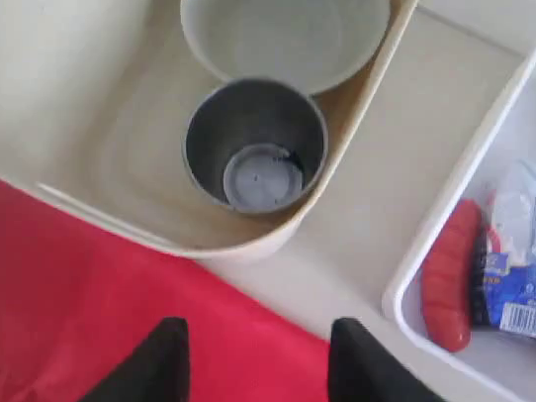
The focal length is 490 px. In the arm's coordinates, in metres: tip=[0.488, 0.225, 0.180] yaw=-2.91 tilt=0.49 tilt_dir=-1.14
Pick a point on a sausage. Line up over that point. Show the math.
Sausage: at (450, 279)
Where the gripper would land: (285, 308)
Error right in the picture ≈ 0.096 m
Error up in the picture ≈ 0.020 m
Picture right, in the arm's axes = (cos(yaw), sin(yaw)) = (cos(-2.91), sin(-2.91)) = (-0.973, -0.230)
Picture up, in the arm's axes = (-sin(yaw), cos(yaw)) = (0.230, -0.973)
Move = error right × picture right + error up × picture up = 0.096 × (-0.973, -0.230) + 0.020 × (0.230, -0.973) = (-0.089, -0.042) m
New position = tip + move = (0.488, 0.225) + (-0.089, -0.042) = (0.399, 0.183) m
Length of the move = √((-0.089)² + (-0.042)²) = 0.098 m
Lined up before moving (within 0.02 m)? 0.098 ≥ 0.02, so no
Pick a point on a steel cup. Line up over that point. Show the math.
Steel cup: at (256, 147)
Where the gripper would land: (285, 308)
Error right in the picture ≈ -0.020 m
Error up in the picture ≈ 0.106 m
Picture right, in the arm's axes = (cos(yaw), sin(yaw)) = (cos(-2.91), sin(-2.91)) = (-0.973, -0.230)
Picture up, in the arm's axes = (-sin(yaw), cos(yaw)) = (0.230, -0.973)
Move = error right × picture right + error up × picture up = -0.020 × (-0.973, -0.230) + 0.106 × (0.230, -0.973) = (0.044, -0.099) m
New position = tip + move = (0.488, 0.225) + (0.044, -0.099) = (0.532, 0.126) m
Length of the move = √(0.044² + (-0.099)²) = 0.108 m
Lined up before moving (within 0.02 m)? 0.108 ≥ 0.02, so no
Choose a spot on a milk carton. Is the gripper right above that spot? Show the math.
Milk carton: at (533, 281)
Where the gripper would land: (285, 308)
Error right in the picture ≈ 0.132 m
Error up in the picture ≈ 0.020 m
Picture right, in the arm's axes = (cos(yaw), sin(yaw)) = (cos(-2.91), sin(-2.91)) = (-0.973, -0.230)
Picture up, in the arm's axes = (-sin(yaw), cos(yaw)) = (0.230, -0.973)
Move = error right × picture right + error up × picture up = 0.132 × (-0.973, -0.230) + 0.020 × (0.230, -0.973) = (-0.124, -0.050) m
New position = tip + move = (0.488, 0.225) + (-0.124, -0.050) = (0.364, 0.175) m
Length of the move = √((-0.124)² + (-0.050)²) = 0.134 m
Lined up (within 0.02 m)? 0.134 ≥ 0.02, so no
